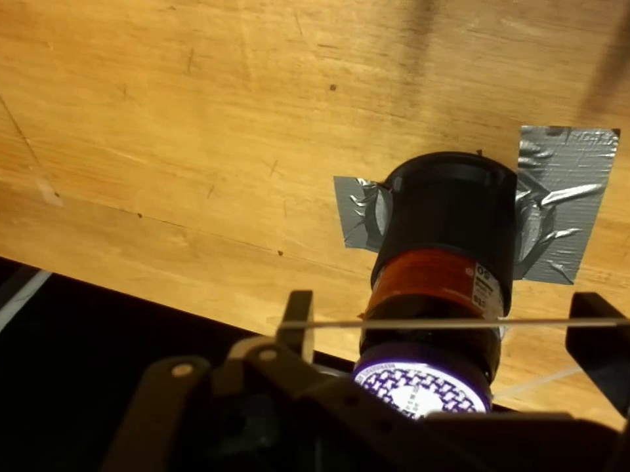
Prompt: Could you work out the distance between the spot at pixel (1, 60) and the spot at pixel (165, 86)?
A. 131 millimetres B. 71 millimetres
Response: A

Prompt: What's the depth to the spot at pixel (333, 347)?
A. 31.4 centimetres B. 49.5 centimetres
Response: B

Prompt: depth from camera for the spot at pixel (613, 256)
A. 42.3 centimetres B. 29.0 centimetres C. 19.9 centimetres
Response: B

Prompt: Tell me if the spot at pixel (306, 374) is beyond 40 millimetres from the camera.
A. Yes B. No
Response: A

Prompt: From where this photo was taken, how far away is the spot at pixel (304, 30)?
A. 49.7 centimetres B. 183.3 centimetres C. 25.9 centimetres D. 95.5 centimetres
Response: C

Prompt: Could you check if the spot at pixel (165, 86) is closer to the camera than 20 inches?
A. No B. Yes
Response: B

